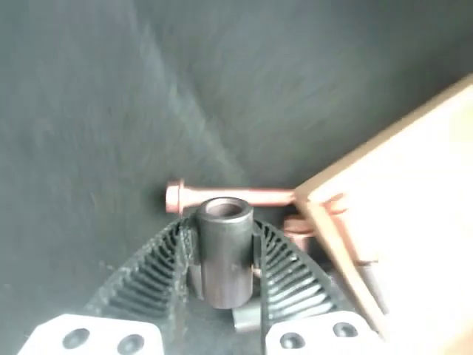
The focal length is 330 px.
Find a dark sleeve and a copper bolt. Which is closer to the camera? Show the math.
Dark sleeve: pixel (222, 259), depth: about 12.2 cm
Copper bolt: pixel (268, 197), depth: about 21.5 cm
Compare the depths: 12.2 < 21.5
Closer: dark sleeve
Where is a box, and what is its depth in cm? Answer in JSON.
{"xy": [400, 192], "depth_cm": 23.1}
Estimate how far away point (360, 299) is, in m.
0.20
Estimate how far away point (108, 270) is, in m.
0.22
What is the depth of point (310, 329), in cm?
7.7
